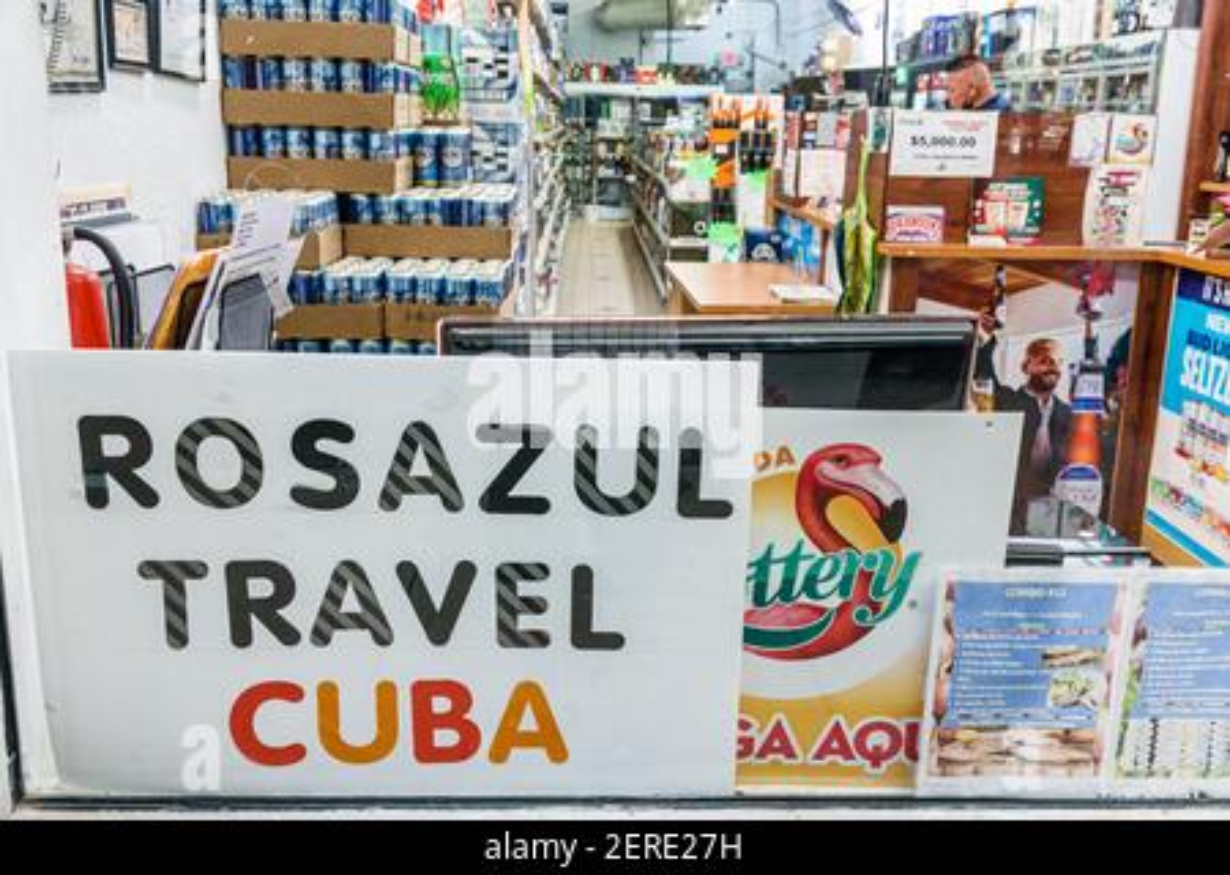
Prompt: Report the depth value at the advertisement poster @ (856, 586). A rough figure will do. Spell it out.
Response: Eight feet.

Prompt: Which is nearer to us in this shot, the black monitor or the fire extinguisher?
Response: The black monitor.

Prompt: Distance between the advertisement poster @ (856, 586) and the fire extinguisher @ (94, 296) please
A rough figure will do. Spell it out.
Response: Five feet.

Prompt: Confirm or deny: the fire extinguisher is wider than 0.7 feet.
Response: Nope.

